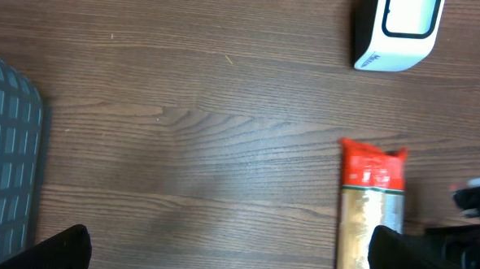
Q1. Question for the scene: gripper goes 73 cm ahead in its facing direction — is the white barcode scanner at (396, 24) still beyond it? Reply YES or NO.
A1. NO

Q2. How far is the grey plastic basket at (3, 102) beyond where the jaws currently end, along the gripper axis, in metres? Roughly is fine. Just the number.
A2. 0.19

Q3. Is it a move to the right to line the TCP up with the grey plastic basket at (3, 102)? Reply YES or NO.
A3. NO

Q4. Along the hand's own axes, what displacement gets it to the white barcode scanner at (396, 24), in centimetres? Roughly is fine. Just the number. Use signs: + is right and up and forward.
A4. [22, 7, 31]

